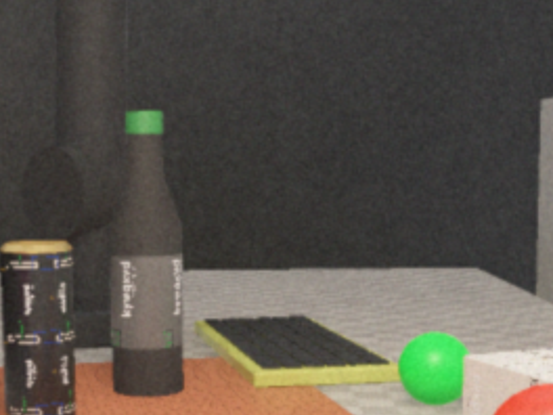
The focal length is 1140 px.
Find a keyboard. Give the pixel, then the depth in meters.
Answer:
[294,353], 1.029 meters

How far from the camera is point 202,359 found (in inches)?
42.86

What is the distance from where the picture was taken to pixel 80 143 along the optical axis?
3.823 feet

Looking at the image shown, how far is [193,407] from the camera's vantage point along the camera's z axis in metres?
0.882

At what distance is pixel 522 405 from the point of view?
23.38 inches

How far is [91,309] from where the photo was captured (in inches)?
46.29

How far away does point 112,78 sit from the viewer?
3.841 feet

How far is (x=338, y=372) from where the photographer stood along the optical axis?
0.970 meters

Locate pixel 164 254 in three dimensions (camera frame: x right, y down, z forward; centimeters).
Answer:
(-9.0, 3.8, 91.7)

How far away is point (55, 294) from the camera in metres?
0.803
